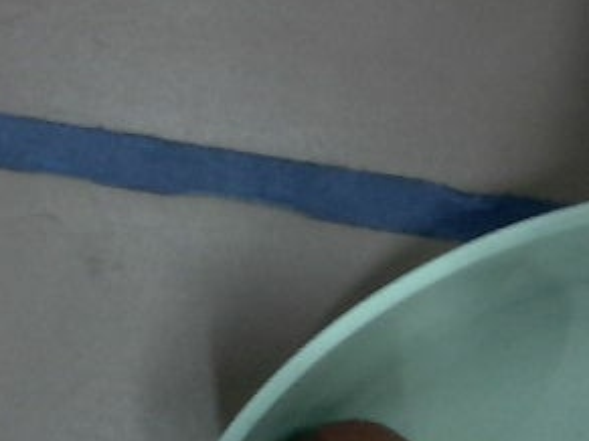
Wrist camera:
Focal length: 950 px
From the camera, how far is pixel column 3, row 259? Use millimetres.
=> 179
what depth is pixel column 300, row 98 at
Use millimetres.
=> 169
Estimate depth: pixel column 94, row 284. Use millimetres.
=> 178
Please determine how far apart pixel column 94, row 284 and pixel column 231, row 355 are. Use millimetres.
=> 29
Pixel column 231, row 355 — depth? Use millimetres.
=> 179
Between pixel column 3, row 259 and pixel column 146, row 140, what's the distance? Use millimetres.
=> 36
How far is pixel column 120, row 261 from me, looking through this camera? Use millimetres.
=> 177
